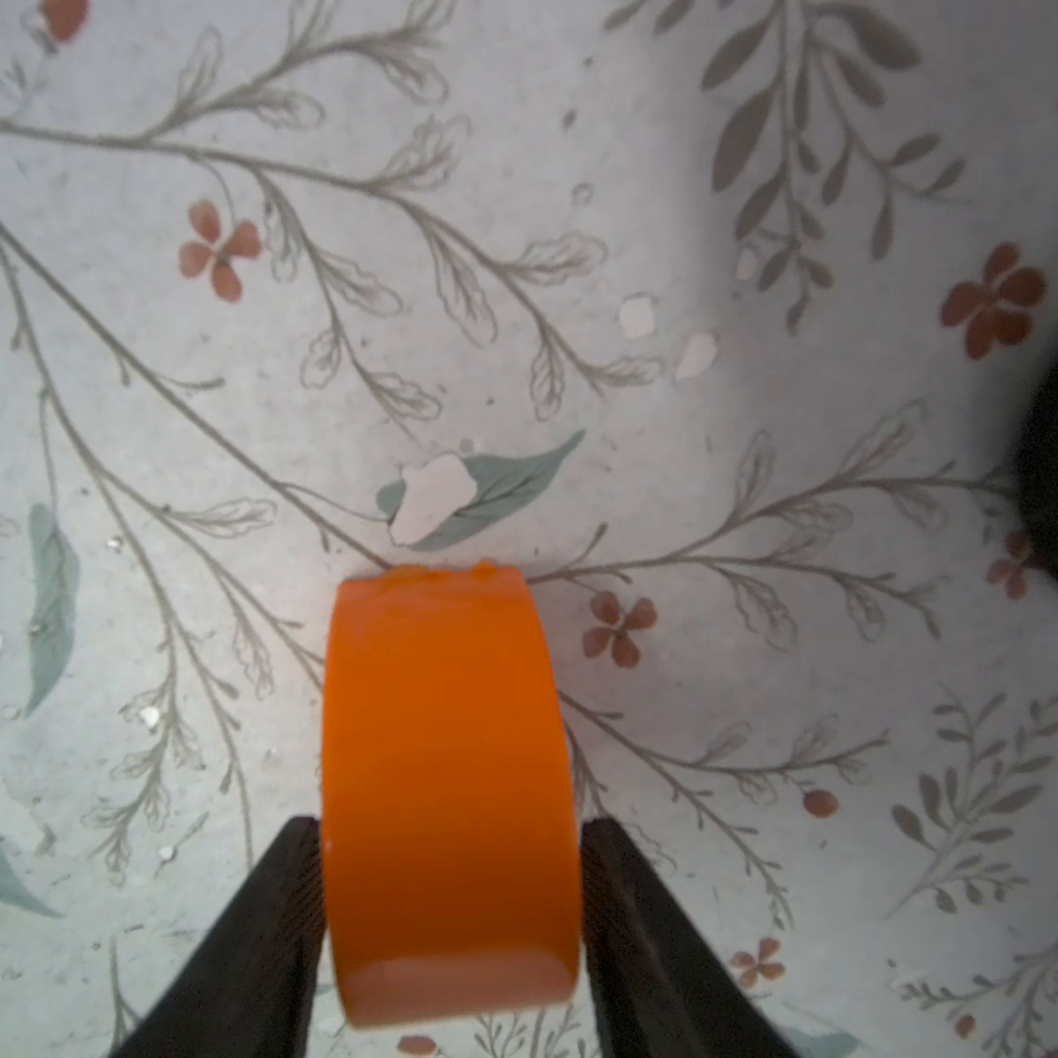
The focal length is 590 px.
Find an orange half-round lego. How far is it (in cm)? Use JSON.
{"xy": [448, 784], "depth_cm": 7.5}
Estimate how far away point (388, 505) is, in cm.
10.0
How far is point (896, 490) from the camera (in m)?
0.11
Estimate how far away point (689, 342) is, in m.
0.10
